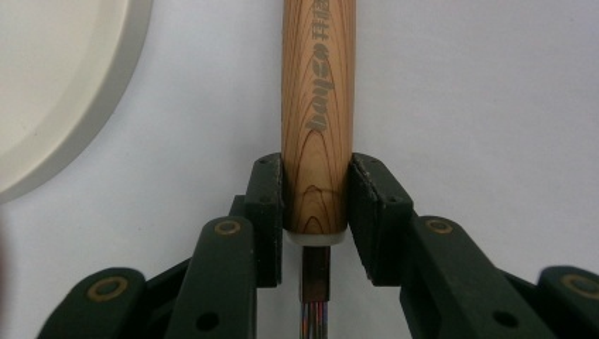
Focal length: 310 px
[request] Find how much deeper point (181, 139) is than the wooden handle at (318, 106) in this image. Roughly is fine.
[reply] 4 cm.
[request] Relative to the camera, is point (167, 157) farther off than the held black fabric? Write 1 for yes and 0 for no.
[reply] Not in frame.
